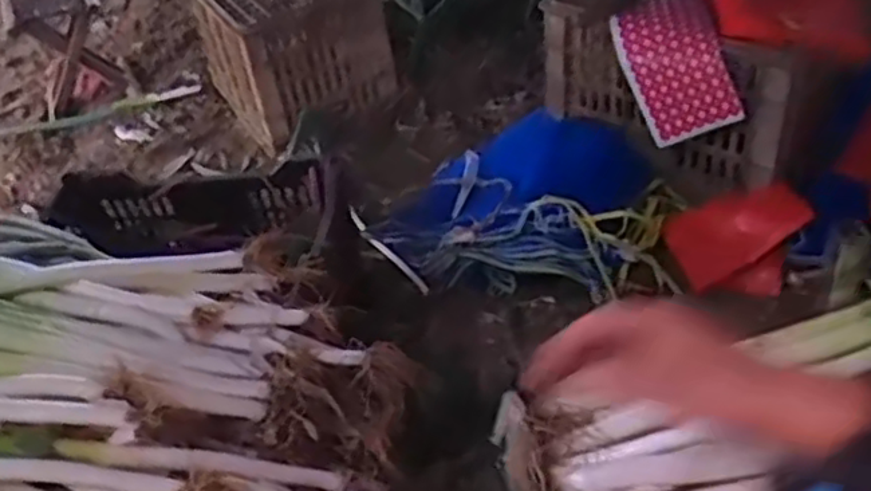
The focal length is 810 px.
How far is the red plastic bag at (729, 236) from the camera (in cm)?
133.5
